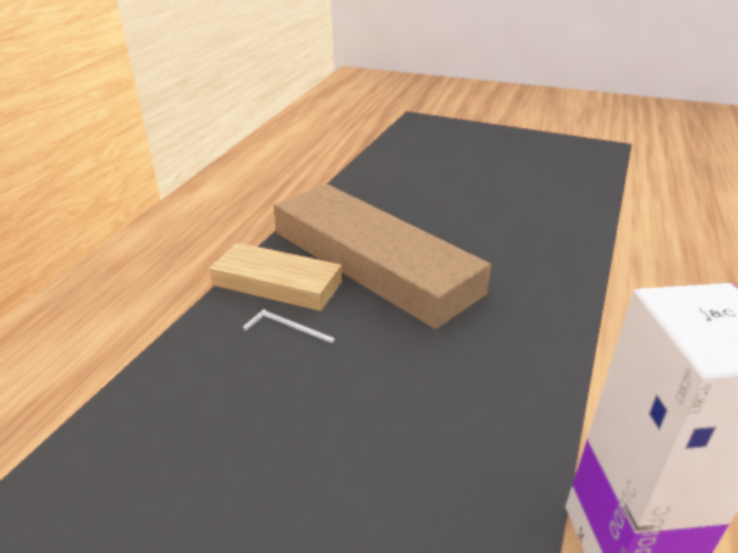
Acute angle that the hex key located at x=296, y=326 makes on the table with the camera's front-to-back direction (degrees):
60°
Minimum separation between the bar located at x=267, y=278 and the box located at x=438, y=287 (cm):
0.6 centimeters
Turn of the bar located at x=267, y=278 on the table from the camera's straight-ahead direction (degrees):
70°
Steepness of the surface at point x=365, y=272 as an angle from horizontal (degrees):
90°
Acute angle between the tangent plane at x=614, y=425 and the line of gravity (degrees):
0°
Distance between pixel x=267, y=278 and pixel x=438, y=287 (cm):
10.4 centimeters
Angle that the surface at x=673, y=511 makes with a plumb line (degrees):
0°
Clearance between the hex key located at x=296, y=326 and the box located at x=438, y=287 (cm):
4.7 centimeters
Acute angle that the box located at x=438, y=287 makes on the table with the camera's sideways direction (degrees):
46°
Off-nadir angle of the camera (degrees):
55°
